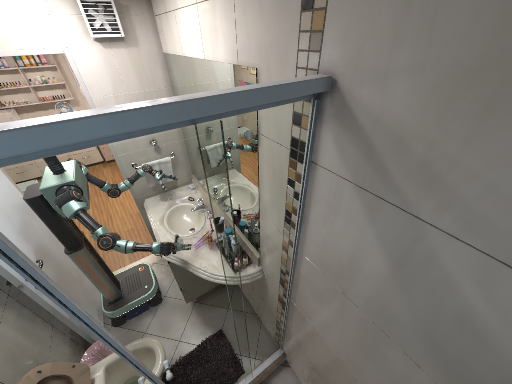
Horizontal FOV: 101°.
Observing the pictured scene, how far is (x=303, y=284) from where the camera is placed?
1039 mm

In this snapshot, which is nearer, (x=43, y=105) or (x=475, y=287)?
(x=475, y=287)

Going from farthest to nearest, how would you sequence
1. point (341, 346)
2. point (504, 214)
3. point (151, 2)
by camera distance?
point (151, 2), point (341, 346), point (504, 214)

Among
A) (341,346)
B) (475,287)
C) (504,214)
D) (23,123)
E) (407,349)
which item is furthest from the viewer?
(341,346)

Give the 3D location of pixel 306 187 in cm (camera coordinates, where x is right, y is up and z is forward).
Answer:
(17.9, 1.6, 75.2)

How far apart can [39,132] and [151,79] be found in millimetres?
1667

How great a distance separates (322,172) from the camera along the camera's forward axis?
66.9 cm

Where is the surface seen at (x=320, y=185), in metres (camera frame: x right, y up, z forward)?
(0.212, 0.021, 0.697)

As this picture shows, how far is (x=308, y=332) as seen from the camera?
1.191m

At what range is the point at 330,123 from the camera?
1.902 ft

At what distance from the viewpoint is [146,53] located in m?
1.553

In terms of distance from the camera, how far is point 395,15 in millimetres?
383

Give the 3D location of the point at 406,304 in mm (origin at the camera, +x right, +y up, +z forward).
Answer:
(412, -308, 581)

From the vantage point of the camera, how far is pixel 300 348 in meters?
1.387

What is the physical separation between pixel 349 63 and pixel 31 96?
216.59 inches

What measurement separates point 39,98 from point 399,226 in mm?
5528

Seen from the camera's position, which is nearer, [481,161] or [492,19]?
[492,19]

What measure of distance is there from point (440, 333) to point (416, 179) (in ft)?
1.326

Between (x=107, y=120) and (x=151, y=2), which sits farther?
(x=151, y=2)

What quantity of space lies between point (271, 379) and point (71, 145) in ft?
6.804

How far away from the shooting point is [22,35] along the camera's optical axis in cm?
120.6

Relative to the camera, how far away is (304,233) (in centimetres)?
87.5

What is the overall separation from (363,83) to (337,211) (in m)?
0.366
